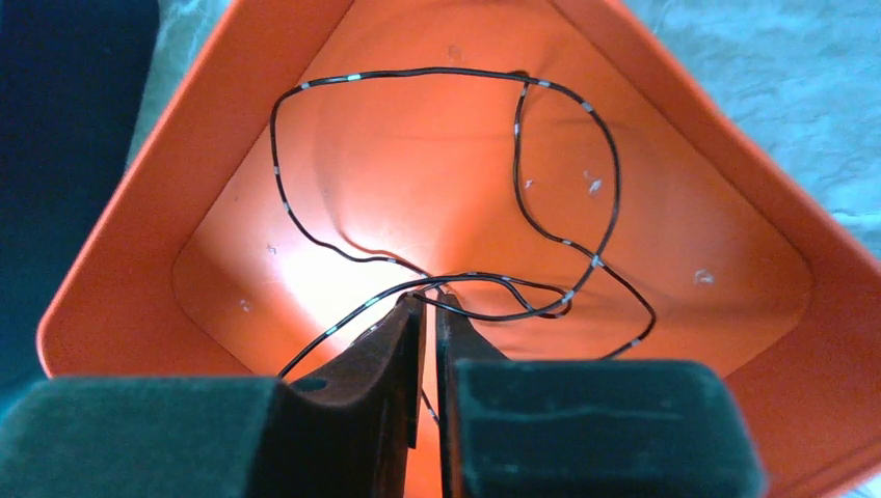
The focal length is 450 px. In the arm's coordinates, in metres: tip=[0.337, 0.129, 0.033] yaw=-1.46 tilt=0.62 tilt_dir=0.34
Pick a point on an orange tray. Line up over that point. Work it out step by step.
Orange tray: at (199, 293)
Spot straight below the gripper: (442, 282)
Error right in the image: about -0.103 m
Error up in the image: about -0.011 m
Image right, in the arm's axes = (cos(yaw), sin(yaw)) = (cos(-1.46), sin(-1.46)) = (0.111, -0.994)
Image up, in the arm's axes = (-sin(yaw), cos(yaw)) = (0.994, 0.111)
Move = error right * image right + error up * image up = -0.103 * (0.111, -0.994) + (-0.011) * (0.994, 0.111) = (-0.022, 0.101) m
New position = tip + move = (0.337, 0.129) + (-0.022, 0.101) = (0.315, 0.230) m
Distance to move = sqrt((-0.022)^2 + 0.101^2) = 0.103 m
Lined up before moving (within 0.02 m)? 0.103 >= 0.02, so no
